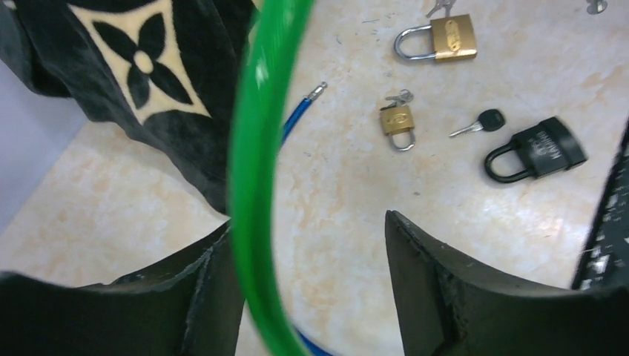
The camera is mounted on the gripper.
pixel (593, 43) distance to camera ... 38.1 centimeters
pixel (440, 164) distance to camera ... 37.3 centimeters
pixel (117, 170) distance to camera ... 48.4 centimeters
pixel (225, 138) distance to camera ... 37.7 centimeters
